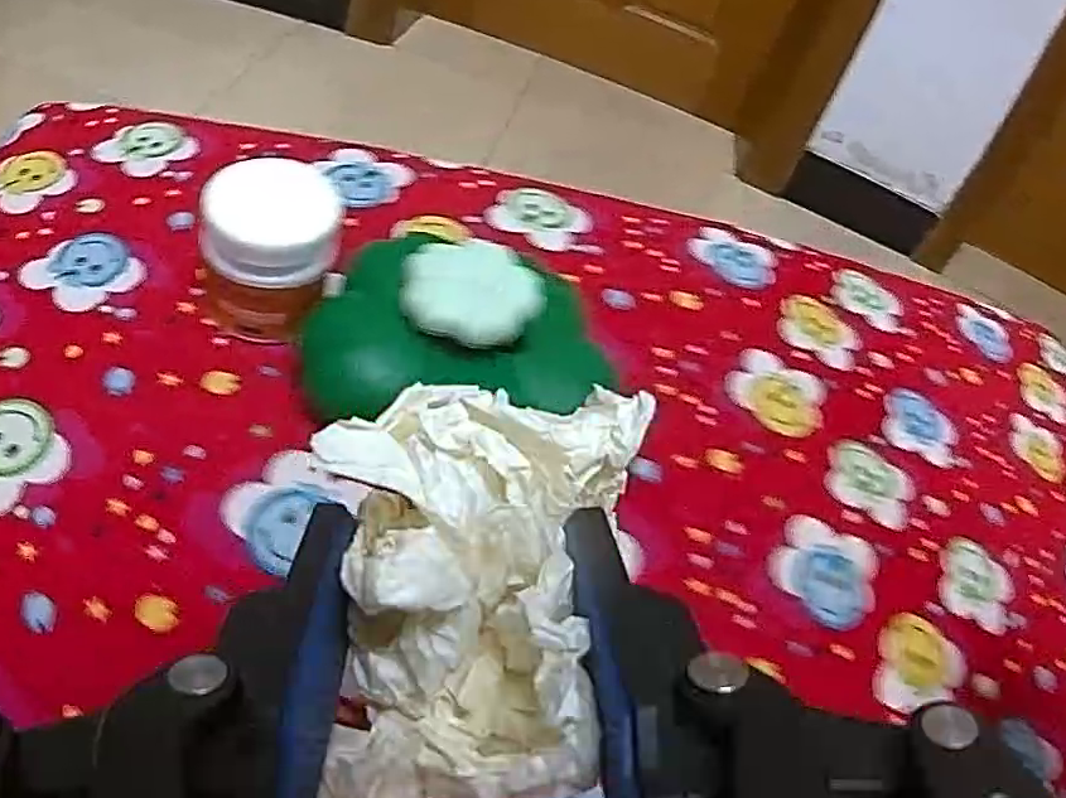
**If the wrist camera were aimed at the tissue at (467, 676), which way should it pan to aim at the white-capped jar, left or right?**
left

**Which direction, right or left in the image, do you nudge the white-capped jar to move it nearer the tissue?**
right

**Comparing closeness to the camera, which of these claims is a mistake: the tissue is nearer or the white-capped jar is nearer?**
the white-capped jar is nearer

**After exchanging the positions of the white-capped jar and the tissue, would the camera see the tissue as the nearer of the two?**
no

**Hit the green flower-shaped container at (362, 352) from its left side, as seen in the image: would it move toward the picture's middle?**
yes

